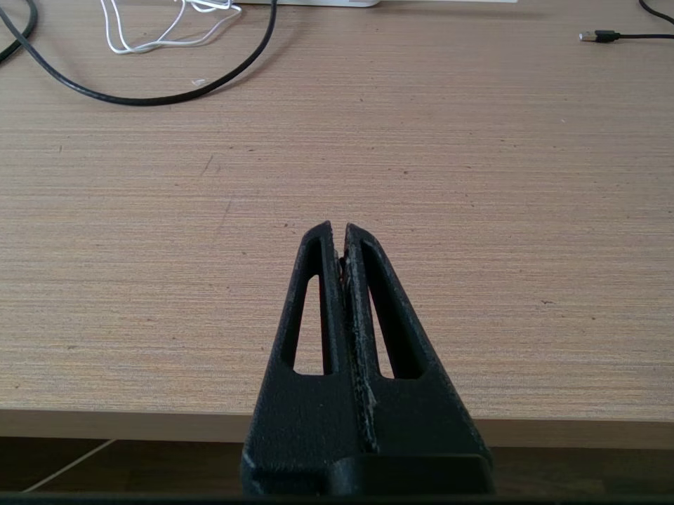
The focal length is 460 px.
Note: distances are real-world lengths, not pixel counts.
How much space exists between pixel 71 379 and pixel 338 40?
0.342 metres

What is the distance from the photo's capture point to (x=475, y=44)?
430 millimetres

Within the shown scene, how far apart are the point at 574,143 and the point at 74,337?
353mm

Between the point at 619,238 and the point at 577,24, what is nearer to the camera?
the point at 619,238

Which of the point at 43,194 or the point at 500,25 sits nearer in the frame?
the point at 43,194

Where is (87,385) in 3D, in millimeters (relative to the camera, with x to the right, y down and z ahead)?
(-120, 64, 210)

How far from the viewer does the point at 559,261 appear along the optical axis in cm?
27.7

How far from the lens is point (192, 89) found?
0.344 metres

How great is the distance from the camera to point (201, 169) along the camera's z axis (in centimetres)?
29.4

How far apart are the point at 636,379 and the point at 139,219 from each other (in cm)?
28.0

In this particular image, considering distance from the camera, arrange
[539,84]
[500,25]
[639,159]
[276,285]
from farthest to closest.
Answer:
[500,25] > [539,84] > [639,159] > [276,285]

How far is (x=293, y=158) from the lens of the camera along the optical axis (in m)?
0.306

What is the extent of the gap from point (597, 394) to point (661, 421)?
0.029 m

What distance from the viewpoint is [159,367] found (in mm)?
219

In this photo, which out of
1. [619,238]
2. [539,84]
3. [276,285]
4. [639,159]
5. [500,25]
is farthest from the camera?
[500,25]

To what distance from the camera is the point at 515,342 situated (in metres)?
0.242

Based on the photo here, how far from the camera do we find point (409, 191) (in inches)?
11.73

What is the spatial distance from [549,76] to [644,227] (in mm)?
171

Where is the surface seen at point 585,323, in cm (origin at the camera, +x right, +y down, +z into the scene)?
(13.1, 3.8, 25.4)

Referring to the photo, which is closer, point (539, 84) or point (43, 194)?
point (43, 194)

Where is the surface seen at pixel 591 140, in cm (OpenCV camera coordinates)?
(18.6, -8.2, 35.5)

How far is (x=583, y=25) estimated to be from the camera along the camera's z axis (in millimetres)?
482

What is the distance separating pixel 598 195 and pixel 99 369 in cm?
31.9
